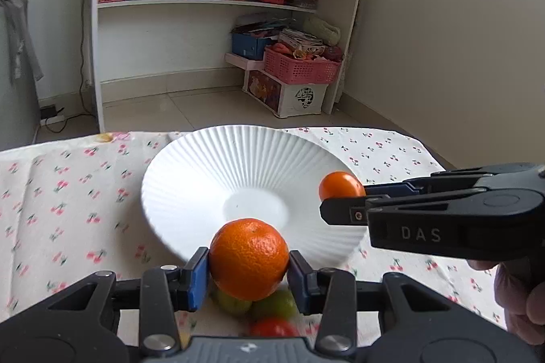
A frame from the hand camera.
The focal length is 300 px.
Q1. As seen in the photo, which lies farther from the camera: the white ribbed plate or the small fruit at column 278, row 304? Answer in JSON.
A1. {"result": "white ribbed plate"}

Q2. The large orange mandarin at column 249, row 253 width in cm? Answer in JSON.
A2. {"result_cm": 3.6}

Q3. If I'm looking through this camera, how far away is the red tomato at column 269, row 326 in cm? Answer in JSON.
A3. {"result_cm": 18.2}

